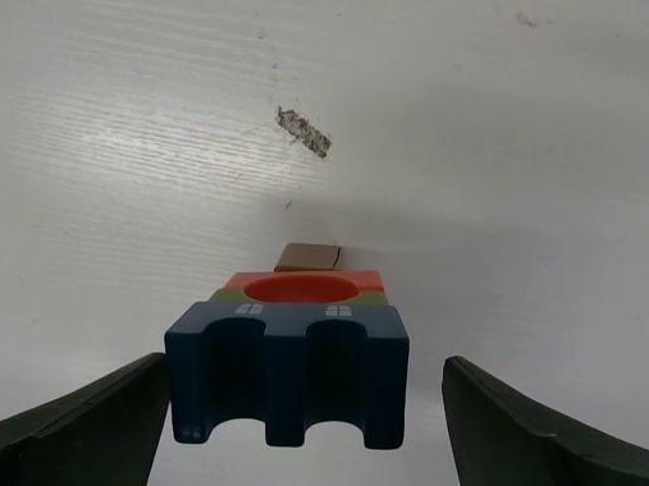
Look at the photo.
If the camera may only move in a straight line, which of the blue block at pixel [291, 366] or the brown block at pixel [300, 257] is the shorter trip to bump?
the blue block

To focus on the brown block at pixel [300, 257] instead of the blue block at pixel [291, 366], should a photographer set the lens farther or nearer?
farther

